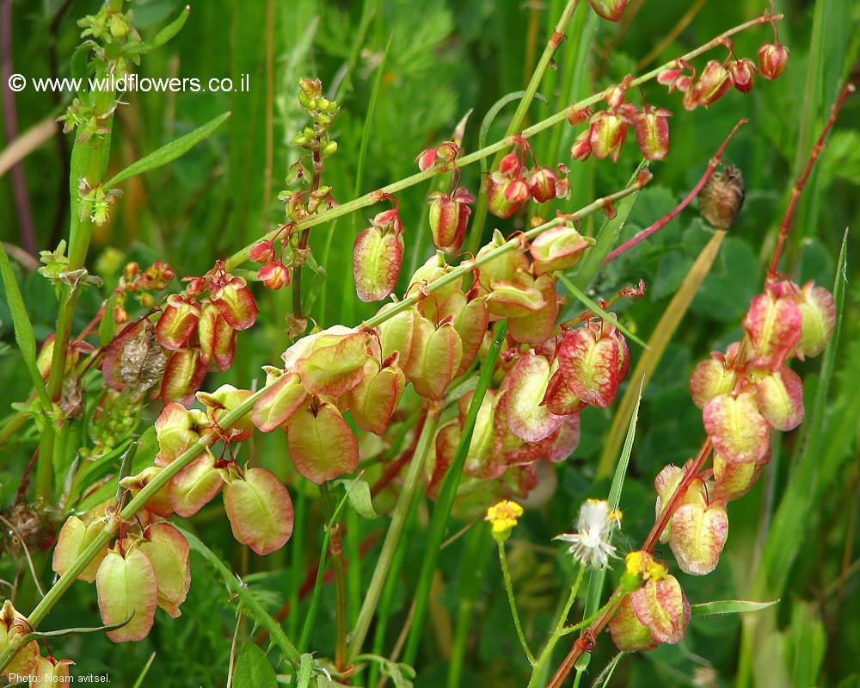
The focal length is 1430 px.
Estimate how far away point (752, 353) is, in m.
0.202
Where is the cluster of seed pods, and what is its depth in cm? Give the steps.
Pixel: (736, 443)
Opposite edges: (633, 649), (808, 282)
Apparent span = sqrt((808 - 633)^2 + (649 - 282)^2) = 407 px
True span ≈ 5.8 cm
Depth = focal length * true span / apparent span = 1430 * 5.8 / 407 = 20.4 cm
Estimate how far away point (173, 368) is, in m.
0.225
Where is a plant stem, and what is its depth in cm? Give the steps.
Pixel: (488, 151)
Opposite edges: (226, 263), (781, 17)
Apparent span = sqrt((781 - 226)^2 + (263 - 17)^2) = 607 px
True span ≈ 9.1 cm
Depth = focal length * true span / apparent span = 1430 * 9.1 / 607 = 21.4 cm
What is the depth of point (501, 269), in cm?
21.3
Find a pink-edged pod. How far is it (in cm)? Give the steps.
Pixel: (258, 509)
Opposite edges: (242, 471), (275, 550)
Apparent span = sqrt((275 - 242)^2 + (550 - 471)^2) = 86 px
True span ≈ 1.2 cm
Depth = focal length * true span / apparent span = 1430 * 1.2 / 86 = 20.0 cm
